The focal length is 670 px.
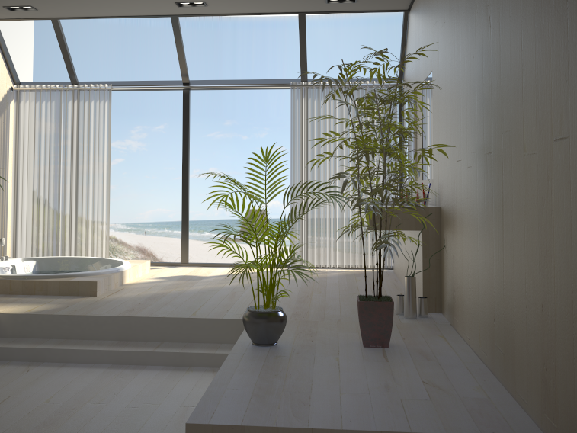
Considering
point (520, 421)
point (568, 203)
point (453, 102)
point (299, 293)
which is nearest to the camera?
point (568, 203)

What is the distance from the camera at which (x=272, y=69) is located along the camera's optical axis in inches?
704

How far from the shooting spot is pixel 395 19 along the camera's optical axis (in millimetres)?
17305

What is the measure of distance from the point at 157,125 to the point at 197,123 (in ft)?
3.51

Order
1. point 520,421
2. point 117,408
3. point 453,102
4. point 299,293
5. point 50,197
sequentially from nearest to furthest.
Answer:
point 520,421 < point 117,408 < point 453,102 < point 299,293 < point 50,197

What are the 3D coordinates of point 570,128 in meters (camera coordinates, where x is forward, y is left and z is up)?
(2.26, -0.94, 0.29)

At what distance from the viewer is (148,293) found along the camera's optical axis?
5.81 metres

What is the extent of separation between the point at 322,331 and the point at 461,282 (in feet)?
3.00

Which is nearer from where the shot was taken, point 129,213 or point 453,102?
point 453,102

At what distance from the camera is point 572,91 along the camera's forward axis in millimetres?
2236

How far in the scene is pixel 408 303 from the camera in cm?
482

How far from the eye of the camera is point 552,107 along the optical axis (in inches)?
95.8

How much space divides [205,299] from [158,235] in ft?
40.9

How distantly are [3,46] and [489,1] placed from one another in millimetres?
5967

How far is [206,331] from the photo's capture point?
4.77 m

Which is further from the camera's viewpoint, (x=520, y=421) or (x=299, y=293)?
(x=299, y=293)

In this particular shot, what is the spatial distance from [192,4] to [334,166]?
2.35 m

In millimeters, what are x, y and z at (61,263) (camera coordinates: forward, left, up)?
(7221, 2434, -501)

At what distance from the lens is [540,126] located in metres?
2.58

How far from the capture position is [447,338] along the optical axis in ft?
13.9

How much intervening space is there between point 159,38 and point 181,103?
1.82 meters

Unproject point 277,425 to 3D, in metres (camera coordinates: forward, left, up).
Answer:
(2.67, 0.05, -0.80)
